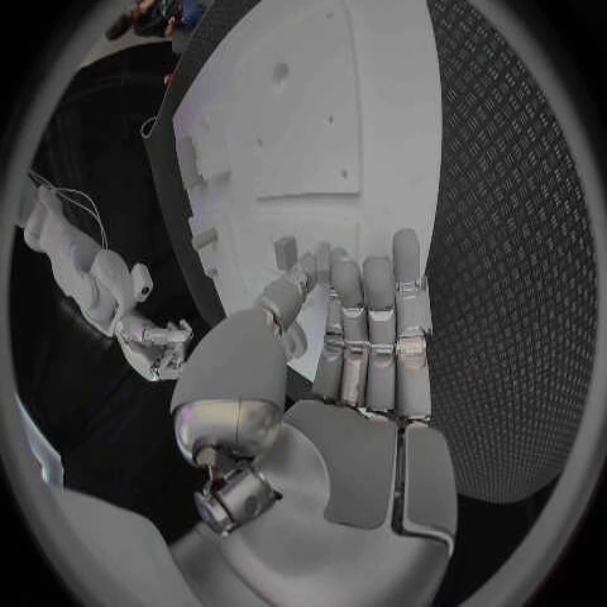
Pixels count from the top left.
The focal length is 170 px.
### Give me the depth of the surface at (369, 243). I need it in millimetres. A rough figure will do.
122

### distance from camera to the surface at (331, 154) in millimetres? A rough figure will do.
100

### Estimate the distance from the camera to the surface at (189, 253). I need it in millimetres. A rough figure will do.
408

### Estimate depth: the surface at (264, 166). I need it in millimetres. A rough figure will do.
135

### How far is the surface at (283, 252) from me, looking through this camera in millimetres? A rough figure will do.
143

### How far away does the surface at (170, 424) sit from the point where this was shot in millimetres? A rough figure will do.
790

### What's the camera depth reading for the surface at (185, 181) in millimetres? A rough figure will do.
191

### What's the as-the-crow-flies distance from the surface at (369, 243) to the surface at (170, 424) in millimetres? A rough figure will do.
1308

